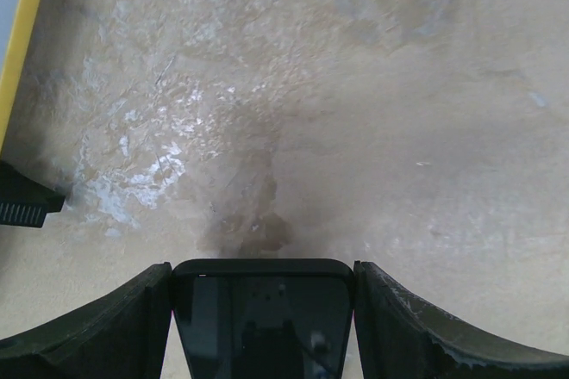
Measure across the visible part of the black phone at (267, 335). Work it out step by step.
Actual size ≈ 6.7 cm
Edge pixels: (179, 335), (347, 335)
Size in the image = 347 − 179 = 168 px
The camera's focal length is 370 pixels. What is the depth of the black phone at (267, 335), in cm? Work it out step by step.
Distance from the camera = focal length × actual size / size in the image = 370 × 6.7 / 168 = 14.8 cm
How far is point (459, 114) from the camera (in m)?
0.159
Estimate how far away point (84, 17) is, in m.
0.155
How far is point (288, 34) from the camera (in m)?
0.153
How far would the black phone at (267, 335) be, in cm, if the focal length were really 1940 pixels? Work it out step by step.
Distance from the camera = focal length × actual size / size in the image = 1940 × 6.7 / 168 = 77.4 cm
